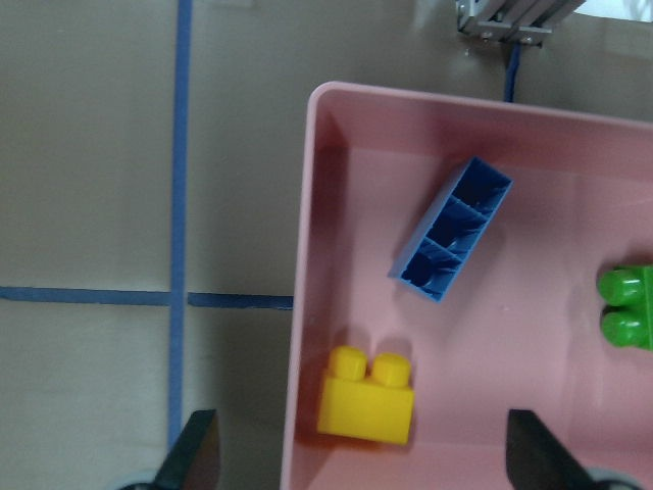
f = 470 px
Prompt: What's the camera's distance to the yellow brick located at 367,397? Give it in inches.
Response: 12.7 inches.

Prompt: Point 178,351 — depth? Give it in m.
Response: 0.344 metres.

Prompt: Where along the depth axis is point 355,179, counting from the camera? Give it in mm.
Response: 355 millimetres.

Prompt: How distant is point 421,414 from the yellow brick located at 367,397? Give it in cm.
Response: 6.3 centimetres.

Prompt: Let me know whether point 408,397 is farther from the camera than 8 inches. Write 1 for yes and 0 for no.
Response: 1

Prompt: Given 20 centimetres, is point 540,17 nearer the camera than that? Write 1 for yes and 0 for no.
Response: 0

